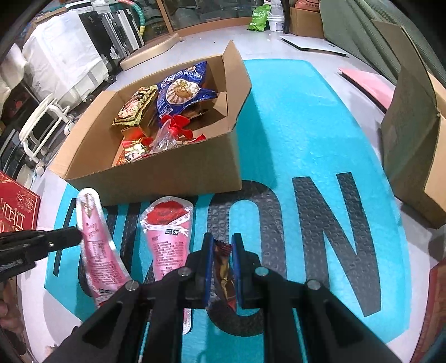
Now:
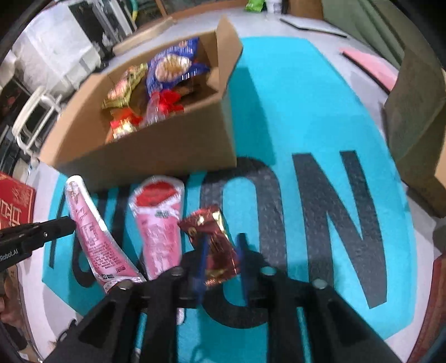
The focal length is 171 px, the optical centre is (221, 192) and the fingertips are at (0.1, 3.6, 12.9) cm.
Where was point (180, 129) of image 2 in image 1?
[190, 155]
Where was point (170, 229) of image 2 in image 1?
[180, 245]
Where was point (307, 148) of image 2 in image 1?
[306, 172]
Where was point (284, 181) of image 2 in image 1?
[284, 203]
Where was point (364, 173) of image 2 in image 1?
[359, 193]
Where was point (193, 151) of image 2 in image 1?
[203, 175]
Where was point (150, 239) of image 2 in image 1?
[160, 254]
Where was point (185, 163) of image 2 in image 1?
[193, 186]
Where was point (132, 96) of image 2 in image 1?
[143, 116]
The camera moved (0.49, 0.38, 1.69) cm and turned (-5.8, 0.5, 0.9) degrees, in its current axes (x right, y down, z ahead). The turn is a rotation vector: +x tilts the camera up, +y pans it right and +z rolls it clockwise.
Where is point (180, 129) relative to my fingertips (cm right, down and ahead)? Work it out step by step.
In image 1: (190, 155)
Lens distortion: small
Without the rotation = (190, 155) rotated by (5.8, -0.5, -0.9) degrees = (187, 137)
Disparity in y = 137 - 129 = 8 px, too small to triangulate
Depth by eye ≈ 11.9 cm
Right of the camera ≈ -3.1 cm
Down from the camera ≈ -4.7 cm
Offset = (right, down, depth) - fingertips = (-3.1, -4.7, 11.9) - (0.1, 3.6, 12.9) = (-3.2, -8.3, -1.0) cm
Is that point where the fingertips would close? no
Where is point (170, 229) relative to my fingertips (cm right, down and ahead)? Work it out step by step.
In image 1: (180, 245)
Lens distortion: small
Without the rotation = (180, 245) rotated by (5.8, -0.5, -0.9) degrees = (180, 227)
Disparity in x = 180 - 170 = 10 px
Pixels from centre = 180 - 221 = -41 px
Depth = (focal length × move right - pixels from centre × move ahead) / disparity = (171 × 0.49 - (-41) × 1.69) / 10 = (83.79 - (-69.29)) / 10 = 153.08 / 10 = 15.3 cm
Right of the camera ≈ -4.8 cm
Down from the camera ≈ 3.5 cm
Offset = (right, down, depth) - fingertips = (-4.8, 3.5, 15.3) - (0.1, 3.6, 12.9) = (-4.9, -0.1, 2.4) cm
Is that point where the fingertips would close? no
